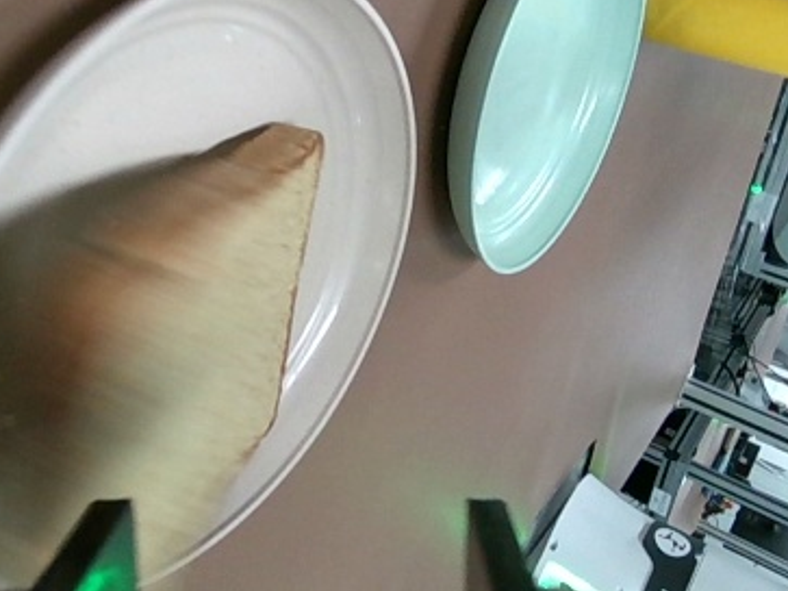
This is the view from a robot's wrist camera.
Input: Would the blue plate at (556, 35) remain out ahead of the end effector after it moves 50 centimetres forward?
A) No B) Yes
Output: A)
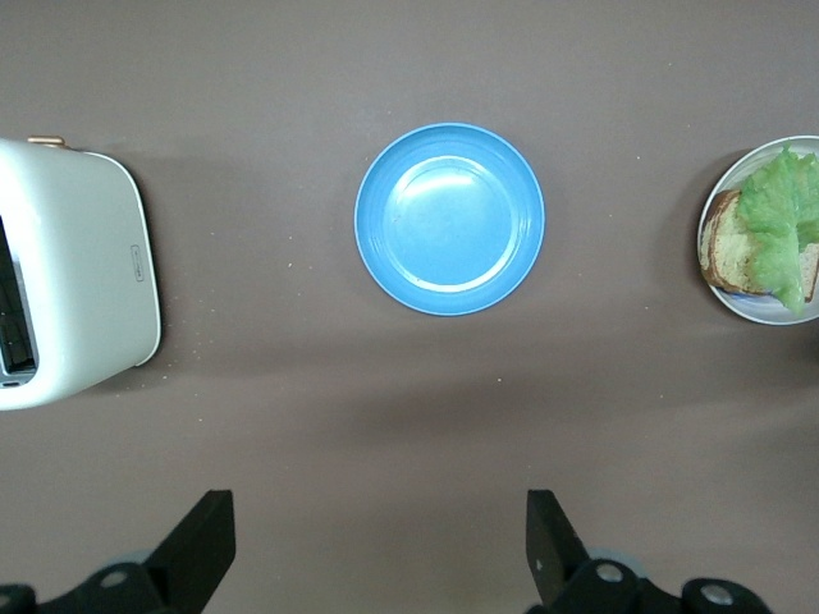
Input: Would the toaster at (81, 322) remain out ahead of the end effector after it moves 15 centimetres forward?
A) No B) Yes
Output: B)
